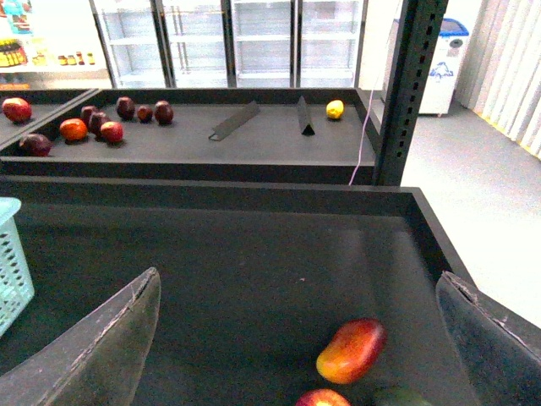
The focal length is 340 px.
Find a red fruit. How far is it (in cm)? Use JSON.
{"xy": [357, 342], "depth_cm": 46.8}
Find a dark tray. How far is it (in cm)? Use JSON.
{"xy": [265, 266], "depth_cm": 66.9}
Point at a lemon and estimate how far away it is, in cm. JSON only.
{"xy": [335, 107], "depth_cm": 130.8}
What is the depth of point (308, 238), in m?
0.744
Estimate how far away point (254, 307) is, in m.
0.585
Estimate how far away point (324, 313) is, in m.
0.570
